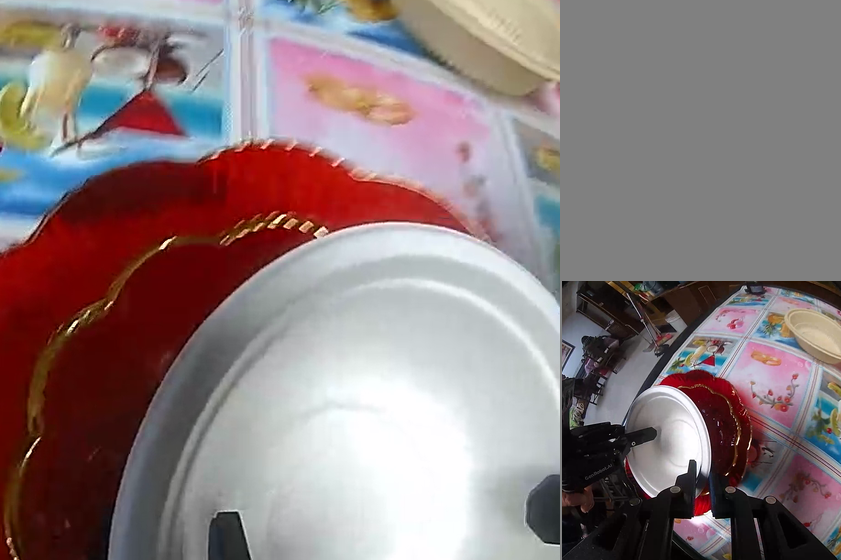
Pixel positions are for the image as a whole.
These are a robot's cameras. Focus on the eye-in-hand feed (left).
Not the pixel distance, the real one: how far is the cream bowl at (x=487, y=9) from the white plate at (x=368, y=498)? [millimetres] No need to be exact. 363 millimetres
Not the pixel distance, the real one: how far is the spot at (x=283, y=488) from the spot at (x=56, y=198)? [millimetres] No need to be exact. 125 millimetres
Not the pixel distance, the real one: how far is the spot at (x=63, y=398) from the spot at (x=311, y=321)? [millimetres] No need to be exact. 63 millimetres
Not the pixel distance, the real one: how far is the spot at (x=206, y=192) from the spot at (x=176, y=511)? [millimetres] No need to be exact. 99 millimetres
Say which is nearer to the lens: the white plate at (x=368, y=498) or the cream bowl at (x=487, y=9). The white plate
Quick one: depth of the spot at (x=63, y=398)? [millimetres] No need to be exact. 128 millimetres
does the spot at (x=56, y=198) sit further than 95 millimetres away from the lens Yes
